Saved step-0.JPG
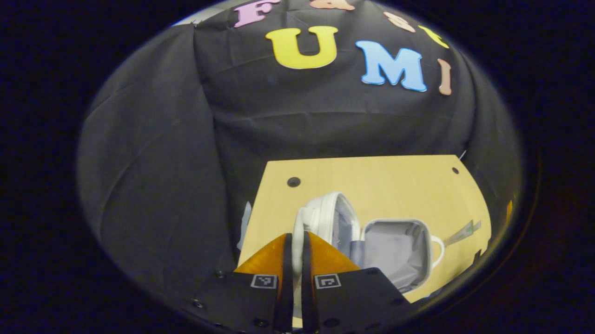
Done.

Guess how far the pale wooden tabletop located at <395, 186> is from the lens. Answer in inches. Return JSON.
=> {"answer_in": 23.2}
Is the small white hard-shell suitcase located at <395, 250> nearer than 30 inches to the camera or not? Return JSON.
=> {"answer": true}
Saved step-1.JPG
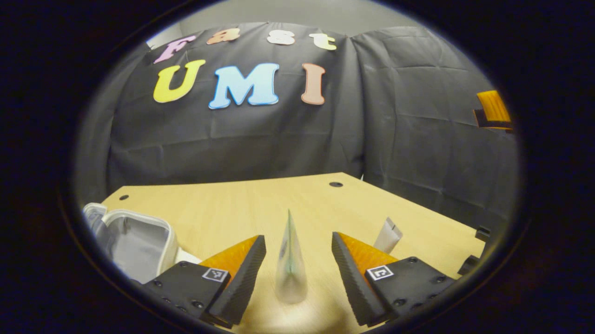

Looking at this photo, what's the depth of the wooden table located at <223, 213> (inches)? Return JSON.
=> {"answer_in": 13.3}
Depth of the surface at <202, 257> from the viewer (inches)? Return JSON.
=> {"answer_in": 7.0}
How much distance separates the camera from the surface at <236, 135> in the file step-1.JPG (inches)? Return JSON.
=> {"answer_in": 30.3}
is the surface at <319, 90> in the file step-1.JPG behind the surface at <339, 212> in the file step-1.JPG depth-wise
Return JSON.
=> {"answer": true}
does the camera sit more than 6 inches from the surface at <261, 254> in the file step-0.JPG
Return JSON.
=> {"answer": false}
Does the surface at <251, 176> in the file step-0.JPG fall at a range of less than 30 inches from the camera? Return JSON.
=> {"answer": false}
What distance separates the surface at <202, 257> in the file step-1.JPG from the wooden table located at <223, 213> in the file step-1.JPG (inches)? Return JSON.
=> {"answer_in": 6.6}
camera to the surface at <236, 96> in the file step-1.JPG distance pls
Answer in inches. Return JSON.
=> {"answer_in": 28.1}
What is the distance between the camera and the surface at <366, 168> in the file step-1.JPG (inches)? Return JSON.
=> {"answer_in": 36.0}
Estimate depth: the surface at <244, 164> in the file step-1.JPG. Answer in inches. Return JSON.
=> {"answer_in": 32.3}
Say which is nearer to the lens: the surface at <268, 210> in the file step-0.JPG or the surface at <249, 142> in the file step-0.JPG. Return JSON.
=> {"answer": "surface at <268, 210> in the file step-0.JPG"}
